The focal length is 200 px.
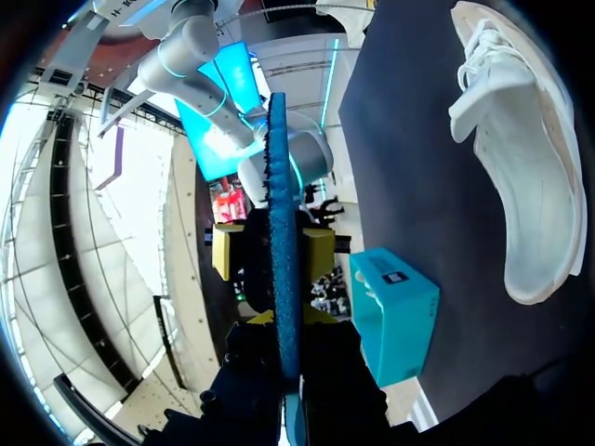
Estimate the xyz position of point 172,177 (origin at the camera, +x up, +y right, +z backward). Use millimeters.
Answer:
(1498, -3630, -4866)

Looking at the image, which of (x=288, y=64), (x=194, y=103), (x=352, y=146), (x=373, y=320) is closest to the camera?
(x=194, y=103)

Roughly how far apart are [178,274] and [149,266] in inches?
38.67

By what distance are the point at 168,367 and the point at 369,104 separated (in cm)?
683.0

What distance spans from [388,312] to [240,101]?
4.810 ft

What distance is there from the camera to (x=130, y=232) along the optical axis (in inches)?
139.25

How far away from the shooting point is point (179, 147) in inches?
193.29

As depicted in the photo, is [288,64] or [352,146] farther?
[288,64]

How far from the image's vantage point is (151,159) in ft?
12.937

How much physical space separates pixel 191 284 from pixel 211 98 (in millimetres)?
5757

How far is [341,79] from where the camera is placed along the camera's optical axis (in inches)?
104.82

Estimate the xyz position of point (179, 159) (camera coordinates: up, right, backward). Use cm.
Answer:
(205.8, -347.5, -493.8)

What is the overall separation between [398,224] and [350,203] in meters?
4.290

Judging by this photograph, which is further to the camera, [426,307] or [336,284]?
[336,284]

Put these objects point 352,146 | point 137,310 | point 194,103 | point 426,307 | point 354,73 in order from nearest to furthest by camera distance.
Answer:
point 426,307 → point 194,103 → point 354,73 → point 352,146 → point 137,310

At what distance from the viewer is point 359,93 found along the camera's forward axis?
529 mm

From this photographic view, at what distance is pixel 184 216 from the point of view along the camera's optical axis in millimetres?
5067

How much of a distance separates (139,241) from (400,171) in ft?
18.019

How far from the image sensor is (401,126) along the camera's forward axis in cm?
36.4

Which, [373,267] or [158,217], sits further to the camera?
[158,217]

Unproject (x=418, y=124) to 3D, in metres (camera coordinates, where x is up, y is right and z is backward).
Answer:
(0.203, 0.244, -0.293)

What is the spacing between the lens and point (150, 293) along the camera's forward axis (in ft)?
13.507

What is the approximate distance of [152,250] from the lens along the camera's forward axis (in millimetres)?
4319
